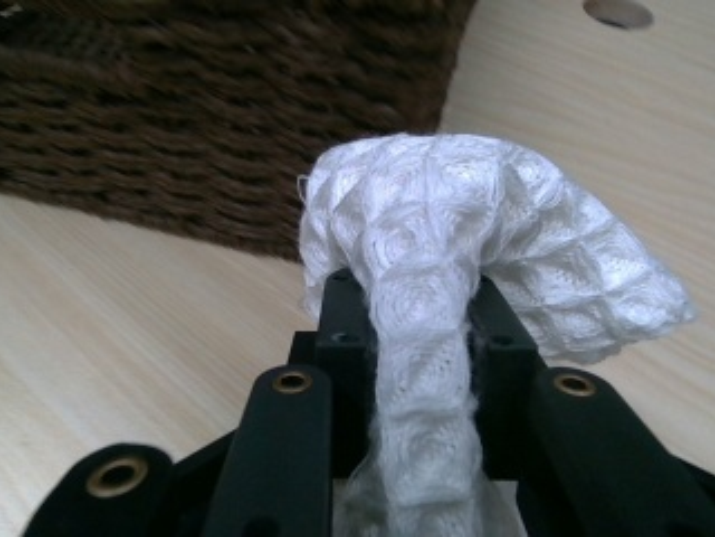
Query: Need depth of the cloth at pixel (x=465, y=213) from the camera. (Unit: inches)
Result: 3.3 in.
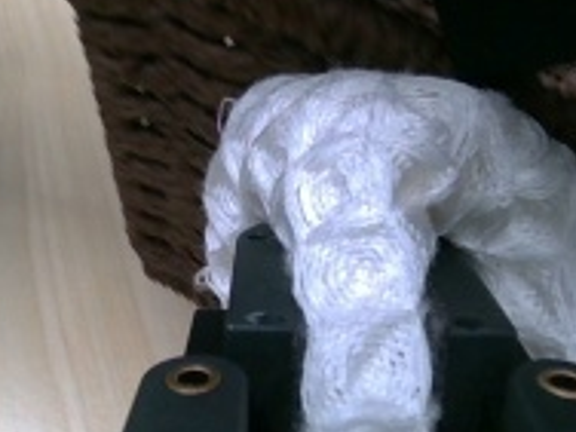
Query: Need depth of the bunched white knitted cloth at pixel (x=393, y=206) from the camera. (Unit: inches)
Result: 3.2 in.
